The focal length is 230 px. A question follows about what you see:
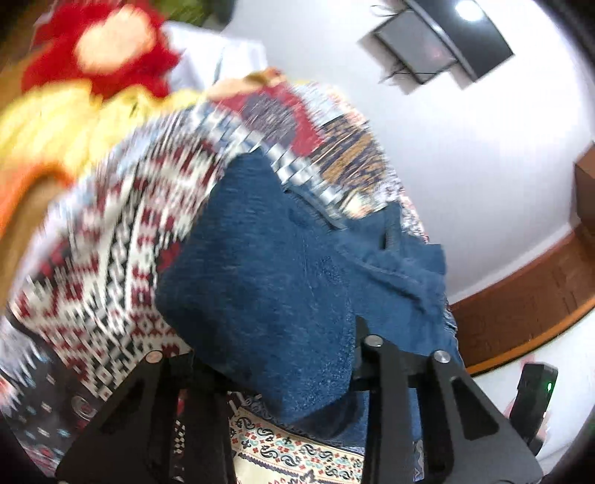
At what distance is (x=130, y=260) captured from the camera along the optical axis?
13.3 cm

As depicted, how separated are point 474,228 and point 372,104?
1.240 metres

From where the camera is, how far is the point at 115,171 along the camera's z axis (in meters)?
0.117

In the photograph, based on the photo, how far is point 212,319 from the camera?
6.2 centimetres

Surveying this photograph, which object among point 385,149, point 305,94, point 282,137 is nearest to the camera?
point 282,137

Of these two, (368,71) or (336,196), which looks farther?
(368,71)

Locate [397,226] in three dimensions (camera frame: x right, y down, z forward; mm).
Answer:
(133, -18, 286)

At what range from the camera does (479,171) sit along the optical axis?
1.144 metres

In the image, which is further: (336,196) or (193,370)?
(336,196)

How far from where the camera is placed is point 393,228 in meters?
0.281

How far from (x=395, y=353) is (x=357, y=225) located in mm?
211

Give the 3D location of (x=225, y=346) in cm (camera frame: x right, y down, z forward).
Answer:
(-2.2, 3.2, 6.2)

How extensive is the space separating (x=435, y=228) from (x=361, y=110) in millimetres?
1028

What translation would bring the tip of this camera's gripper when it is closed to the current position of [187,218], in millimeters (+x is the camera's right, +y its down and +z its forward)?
(-91, -52, 43)

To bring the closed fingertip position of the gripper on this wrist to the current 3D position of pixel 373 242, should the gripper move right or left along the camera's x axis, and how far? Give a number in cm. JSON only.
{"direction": "right", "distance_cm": 9.1}

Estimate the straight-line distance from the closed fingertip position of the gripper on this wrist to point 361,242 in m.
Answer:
0.146

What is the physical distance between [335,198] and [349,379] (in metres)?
0.255

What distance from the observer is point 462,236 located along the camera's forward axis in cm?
150.5

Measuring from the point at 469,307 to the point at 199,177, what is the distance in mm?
2449

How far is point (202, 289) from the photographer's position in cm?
6.5

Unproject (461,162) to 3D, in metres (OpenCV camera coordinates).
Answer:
(1.074, -0.507, 1.160)

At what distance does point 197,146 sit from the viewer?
17.6 centimetres

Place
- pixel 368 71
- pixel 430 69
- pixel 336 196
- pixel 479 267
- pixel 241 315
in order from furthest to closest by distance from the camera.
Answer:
pixel 479 267, pixel 368 71, pixel 430 69, pixel 336 196, pixel 241 315

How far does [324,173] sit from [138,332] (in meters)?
0.361

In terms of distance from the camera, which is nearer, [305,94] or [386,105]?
[305,94]

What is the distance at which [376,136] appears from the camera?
4.062 ft

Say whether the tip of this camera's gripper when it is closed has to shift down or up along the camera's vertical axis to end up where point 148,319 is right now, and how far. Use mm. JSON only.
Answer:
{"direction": "down", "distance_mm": 23}
